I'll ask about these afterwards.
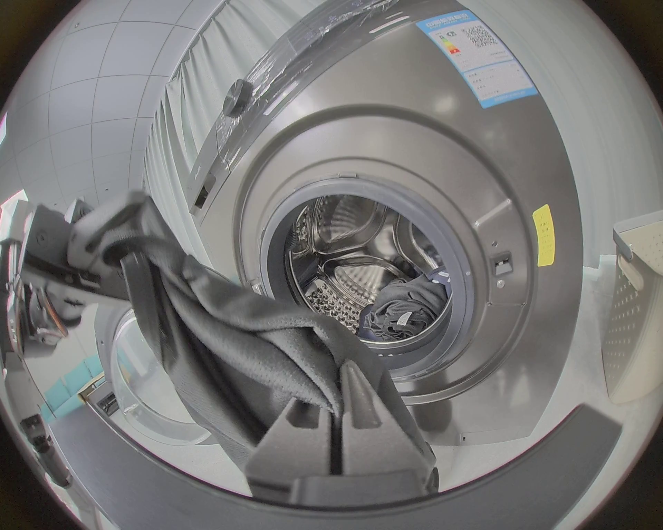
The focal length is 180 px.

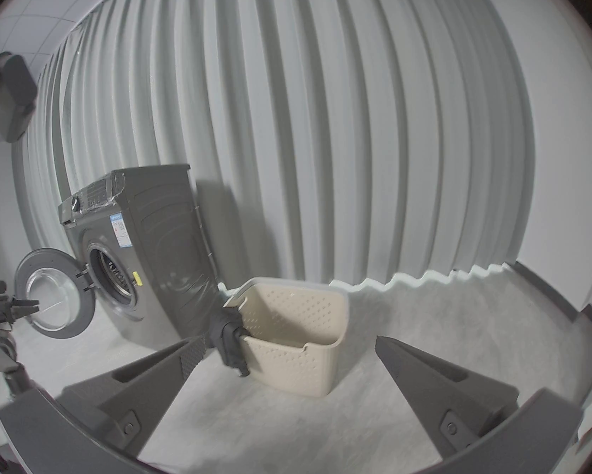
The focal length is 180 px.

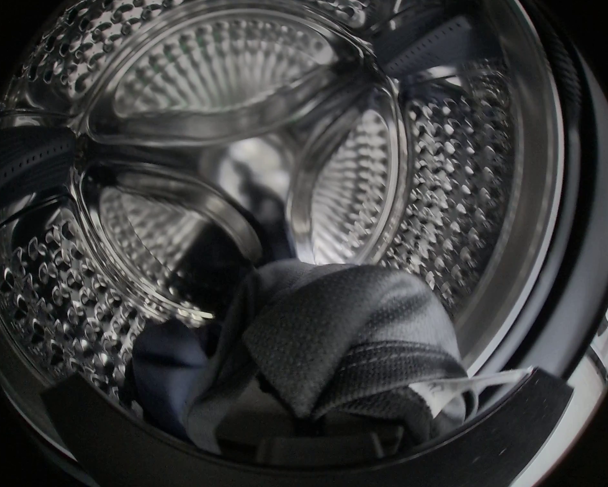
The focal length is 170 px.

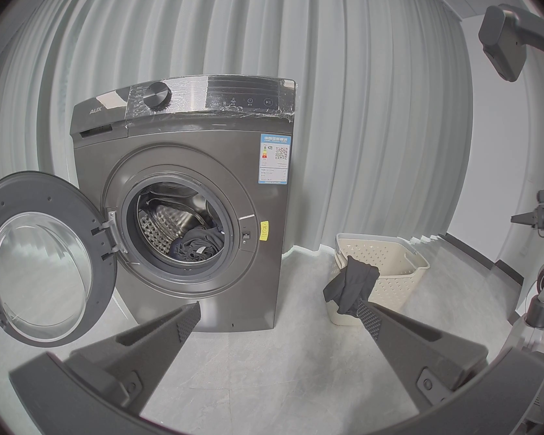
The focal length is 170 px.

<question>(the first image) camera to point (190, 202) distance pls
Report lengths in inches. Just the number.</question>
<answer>13.2</answer>
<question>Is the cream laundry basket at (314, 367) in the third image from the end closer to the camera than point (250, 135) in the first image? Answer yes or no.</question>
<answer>No</answer>
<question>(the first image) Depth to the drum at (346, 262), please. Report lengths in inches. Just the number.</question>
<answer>22.6</answer>
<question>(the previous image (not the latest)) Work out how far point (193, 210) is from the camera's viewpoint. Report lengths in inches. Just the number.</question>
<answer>6.5</answer>
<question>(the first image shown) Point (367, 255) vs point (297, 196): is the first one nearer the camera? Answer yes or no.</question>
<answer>No</answer>
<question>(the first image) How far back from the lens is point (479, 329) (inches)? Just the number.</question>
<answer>6.5</answer>
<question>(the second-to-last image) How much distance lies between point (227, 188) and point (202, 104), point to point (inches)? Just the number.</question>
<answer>3.9</answer>
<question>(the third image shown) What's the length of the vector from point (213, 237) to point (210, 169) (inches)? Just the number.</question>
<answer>3.2</answer>
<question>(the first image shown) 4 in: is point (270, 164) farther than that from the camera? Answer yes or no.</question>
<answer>Yes</answer>
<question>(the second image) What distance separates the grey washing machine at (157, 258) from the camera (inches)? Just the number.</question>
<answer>21.4</answer>
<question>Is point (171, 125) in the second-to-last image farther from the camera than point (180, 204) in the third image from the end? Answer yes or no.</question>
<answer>No</answer>
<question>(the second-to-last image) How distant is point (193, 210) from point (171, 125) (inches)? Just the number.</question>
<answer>3.8</answer>
